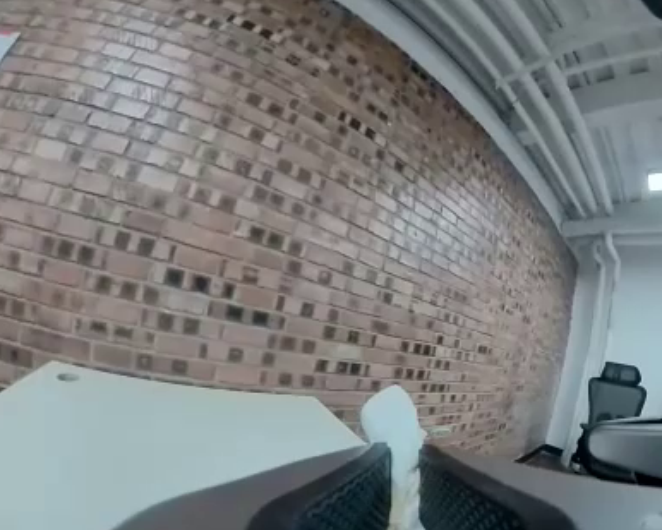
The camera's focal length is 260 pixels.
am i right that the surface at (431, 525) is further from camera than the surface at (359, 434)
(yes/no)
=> No.
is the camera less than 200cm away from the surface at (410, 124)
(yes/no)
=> Yes.
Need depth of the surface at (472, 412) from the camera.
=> 120.2cm.
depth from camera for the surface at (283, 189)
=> 86.0cm.
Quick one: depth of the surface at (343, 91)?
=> 98.1cm.
